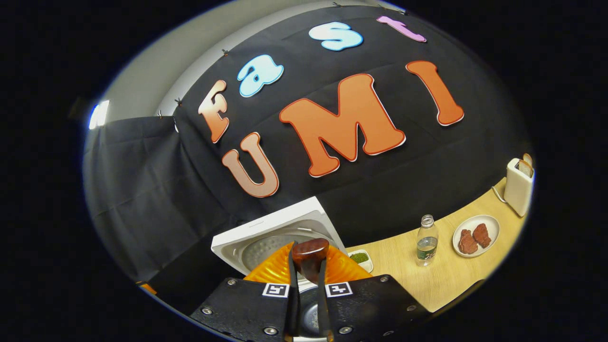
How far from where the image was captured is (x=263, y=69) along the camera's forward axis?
484 millimetres

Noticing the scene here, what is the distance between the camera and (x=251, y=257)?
0.768 ft

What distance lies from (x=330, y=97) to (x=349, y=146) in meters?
0.202

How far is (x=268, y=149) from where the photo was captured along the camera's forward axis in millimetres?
596

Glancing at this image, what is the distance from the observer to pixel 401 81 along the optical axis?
1.133ft

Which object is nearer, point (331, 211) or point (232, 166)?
point (331, 211)

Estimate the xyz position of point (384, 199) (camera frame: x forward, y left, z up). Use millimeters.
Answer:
(504, -294, -107)

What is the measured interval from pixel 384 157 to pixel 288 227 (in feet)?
1.340

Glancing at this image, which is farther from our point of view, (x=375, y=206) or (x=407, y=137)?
(x=375, y=206)

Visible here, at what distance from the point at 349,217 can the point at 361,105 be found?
47.6cm

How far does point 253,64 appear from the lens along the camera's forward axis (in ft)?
1.593

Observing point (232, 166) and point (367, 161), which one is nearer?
point (367, 161)

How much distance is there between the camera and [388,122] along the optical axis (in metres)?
0.415

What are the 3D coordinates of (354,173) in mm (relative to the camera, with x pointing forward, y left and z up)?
(513, -169, 5)

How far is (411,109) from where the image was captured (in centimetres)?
37.2

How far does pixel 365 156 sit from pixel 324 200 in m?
0.248

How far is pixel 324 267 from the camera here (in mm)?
88

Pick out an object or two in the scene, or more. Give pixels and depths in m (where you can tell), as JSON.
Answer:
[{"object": "water bottle", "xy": [426, 239]}, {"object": "table", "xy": [451, 280]}, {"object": "toaster", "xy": [517, 188]}, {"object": "open lid", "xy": [277, 228], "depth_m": 0.206}]
